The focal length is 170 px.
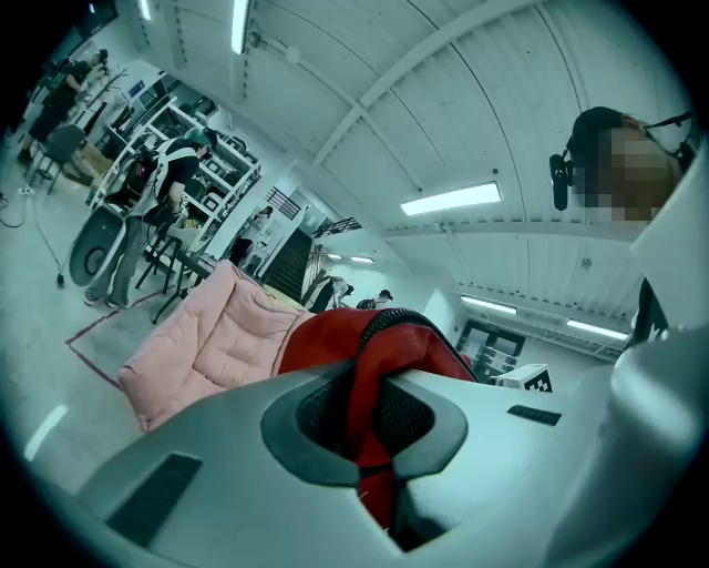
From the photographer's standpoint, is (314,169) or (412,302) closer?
(314,169)

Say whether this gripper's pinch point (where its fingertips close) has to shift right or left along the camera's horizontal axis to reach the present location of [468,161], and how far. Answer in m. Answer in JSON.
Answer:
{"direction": "right", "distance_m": 1.250}

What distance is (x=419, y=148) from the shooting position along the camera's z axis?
1.629 meters

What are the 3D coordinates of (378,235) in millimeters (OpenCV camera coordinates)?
(561, -1090, 3863)

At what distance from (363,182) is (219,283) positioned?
2.875 m

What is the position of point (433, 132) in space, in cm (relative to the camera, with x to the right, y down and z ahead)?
(85.2, -161.0, 135.2)

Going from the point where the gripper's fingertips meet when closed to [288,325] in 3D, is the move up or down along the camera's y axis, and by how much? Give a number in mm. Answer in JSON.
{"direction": "down", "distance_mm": 210}

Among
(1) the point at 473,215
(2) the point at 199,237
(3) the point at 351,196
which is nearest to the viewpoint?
(2) the point at 199,237

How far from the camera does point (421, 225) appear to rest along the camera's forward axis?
300.3cm

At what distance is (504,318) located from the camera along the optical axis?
12.045 ft

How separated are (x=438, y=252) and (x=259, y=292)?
3.484 meters

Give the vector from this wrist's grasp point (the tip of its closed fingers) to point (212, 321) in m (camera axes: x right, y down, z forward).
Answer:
(-0.659, 0.127, 0.512)

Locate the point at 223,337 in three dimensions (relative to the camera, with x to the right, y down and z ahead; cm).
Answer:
(-65.8, 28.1, 69.3)

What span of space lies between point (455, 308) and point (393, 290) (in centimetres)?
193.5

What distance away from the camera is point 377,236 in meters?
3.875

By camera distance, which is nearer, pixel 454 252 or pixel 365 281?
pixel 454 252

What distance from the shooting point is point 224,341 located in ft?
2.265

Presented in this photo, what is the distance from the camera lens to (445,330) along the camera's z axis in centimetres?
427.5

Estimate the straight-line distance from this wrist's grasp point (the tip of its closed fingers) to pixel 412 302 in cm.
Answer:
402.6

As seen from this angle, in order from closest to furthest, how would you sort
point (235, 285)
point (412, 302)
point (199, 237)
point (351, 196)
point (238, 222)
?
1. point (235, 285)
2. point (199, 237)
3. point (238, 222)
4. point (351, 196)
5. point (412, 302)

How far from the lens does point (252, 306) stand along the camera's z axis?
0.837 metres

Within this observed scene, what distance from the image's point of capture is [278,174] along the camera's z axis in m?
2.545

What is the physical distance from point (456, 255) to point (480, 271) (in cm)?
61.7

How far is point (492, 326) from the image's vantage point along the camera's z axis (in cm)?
418.8

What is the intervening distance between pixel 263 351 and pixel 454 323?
16.804 ft

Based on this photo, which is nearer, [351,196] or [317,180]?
[317,180]

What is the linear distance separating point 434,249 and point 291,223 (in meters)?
4.194
